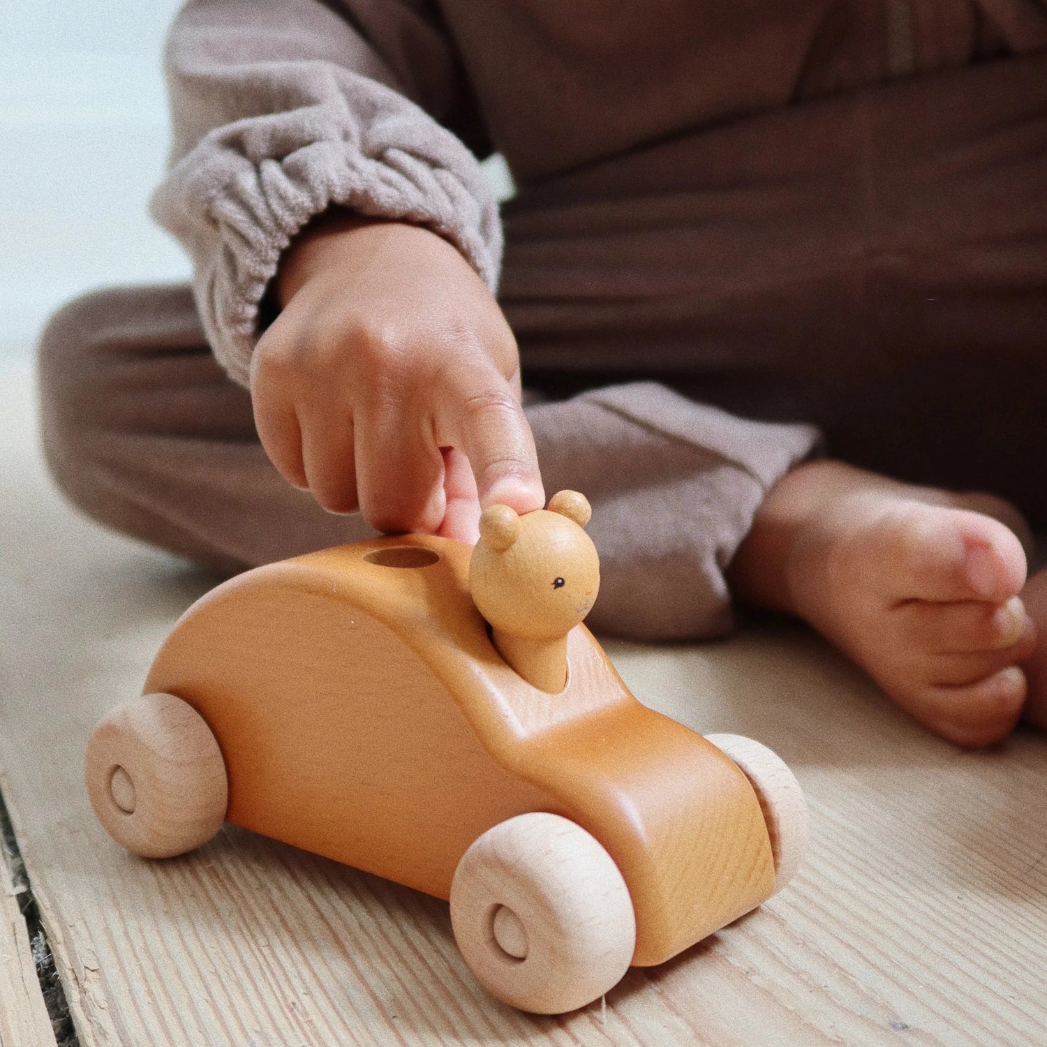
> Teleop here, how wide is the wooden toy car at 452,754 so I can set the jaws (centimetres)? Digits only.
9
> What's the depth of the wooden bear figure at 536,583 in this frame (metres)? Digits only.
0.37
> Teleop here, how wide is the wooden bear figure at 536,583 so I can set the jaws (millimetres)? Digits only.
28
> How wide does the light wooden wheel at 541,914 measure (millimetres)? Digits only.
39
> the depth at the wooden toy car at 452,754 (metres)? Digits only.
0.37
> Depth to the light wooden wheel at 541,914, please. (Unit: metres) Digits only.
0.34
